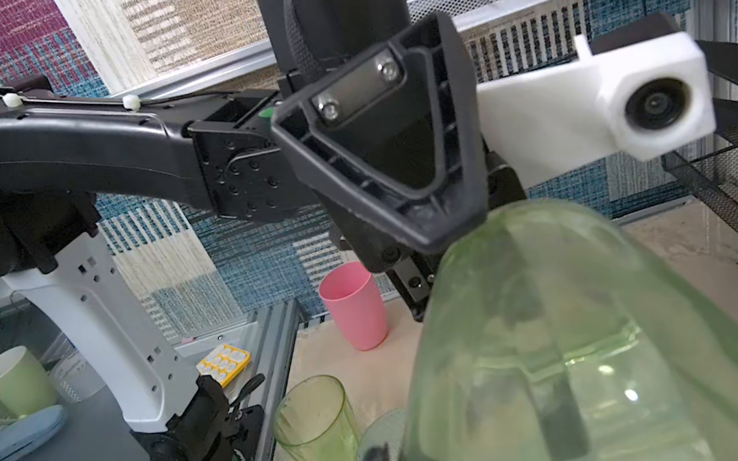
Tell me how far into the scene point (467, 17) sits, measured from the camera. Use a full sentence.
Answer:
The distance from the camera to point (467, 17) is 56.7 cm.
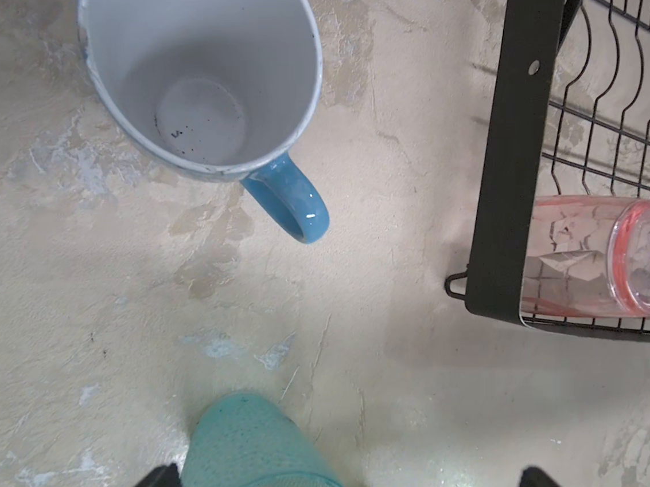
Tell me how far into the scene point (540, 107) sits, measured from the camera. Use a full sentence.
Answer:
The distance from the camera to point (540, 107) is 24.2 cm.
